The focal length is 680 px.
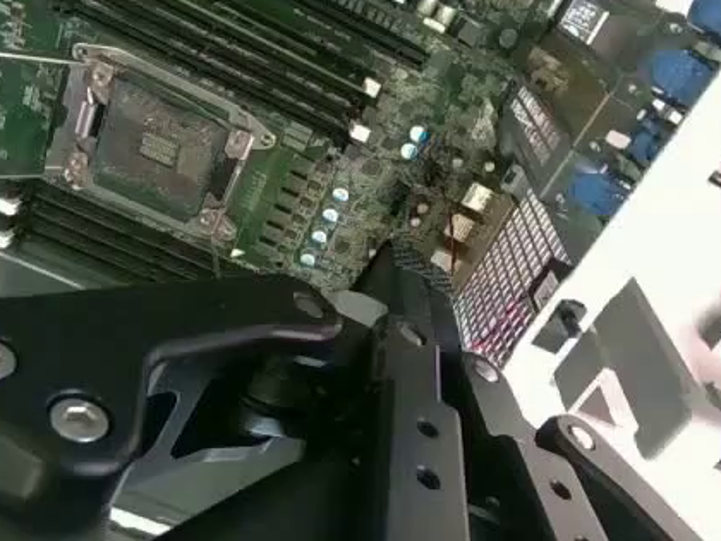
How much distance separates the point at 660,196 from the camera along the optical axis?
7.55 inches

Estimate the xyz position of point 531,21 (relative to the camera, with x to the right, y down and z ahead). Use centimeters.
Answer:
(7.7, -11.2, 31.5)

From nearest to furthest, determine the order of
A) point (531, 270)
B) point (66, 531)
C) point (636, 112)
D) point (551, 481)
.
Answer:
point (66, 531) < point (551, 481) < point (636, 112) < point (531, 270)

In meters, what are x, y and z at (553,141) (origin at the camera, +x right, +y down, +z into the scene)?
(0.070, -0.046, 0.249)

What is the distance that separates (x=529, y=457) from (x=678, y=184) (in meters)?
0.12

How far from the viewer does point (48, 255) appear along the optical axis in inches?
14.95

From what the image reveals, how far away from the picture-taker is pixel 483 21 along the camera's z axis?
31.6 centimetres

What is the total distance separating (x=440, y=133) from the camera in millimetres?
342

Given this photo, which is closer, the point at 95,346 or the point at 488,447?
the point at 95,346

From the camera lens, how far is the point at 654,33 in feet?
0.72

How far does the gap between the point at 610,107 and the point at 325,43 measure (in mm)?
150

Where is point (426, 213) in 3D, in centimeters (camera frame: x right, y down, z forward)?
(3.4, -2.9, 35.7)

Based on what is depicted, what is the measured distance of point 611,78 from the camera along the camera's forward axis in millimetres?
226

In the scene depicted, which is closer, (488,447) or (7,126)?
(488,447)

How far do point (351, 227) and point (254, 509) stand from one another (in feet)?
0.96

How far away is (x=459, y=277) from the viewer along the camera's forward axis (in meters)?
0.34

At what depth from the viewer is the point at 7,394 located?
2.78 inches

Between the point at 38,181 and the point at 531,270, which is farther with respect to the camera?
the point at 38,181

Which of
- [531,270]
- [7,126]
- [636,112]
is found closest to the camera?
[636,112]

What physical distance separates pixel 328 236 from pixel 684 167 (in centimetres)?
21.1

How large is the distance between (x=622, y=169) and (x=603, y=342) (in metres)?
0.15

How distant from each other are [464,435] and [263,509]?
4.7 centimetres

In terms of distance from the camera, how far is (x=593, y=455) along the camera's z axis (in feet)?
0.38
